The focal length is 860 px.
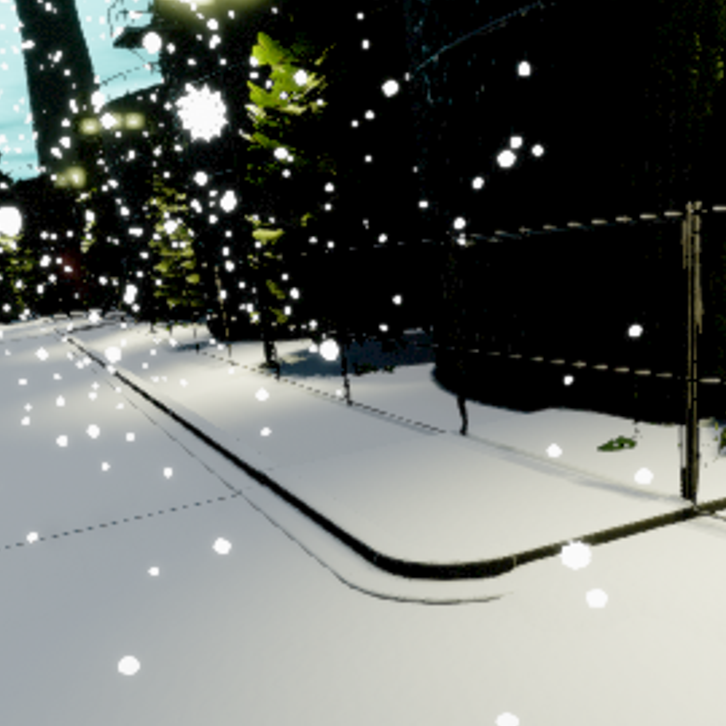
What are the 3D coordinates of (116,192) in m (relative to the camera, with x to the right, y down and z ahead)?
(-15.08, -9.70, 55.36)

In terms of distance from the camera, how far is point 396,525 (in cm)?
971

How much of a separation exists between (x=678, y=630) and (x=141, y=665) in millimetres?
4703

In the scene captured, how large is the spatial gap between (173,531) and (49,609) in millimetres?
2566

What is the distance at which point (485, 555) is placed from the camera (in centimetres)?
838

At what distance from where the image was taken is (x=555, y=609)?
7488 millimetres

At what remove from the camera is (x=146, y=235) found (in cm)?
5323

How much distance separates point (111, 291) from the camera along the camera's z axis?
6370 cm

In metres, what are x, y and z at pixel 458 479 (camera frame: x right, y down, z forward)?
(1.23, 1.60, 11.27)

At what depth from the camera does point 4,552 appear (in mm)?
11393

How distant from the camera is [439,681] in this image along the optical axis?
21.4ft

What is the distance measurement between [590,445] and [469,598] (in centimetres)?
486

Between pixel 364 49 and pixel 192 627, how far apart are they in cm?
1881

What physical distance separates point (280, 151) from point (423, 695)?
423 inches

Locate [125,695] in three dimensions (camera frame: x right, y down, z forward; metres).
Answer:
(-2.05, 2.84, 6.86)

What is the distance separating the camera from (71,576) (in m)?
10.0

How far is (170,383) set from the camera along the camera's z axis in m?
27.1

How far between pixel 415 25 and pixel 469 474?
32.8 ft
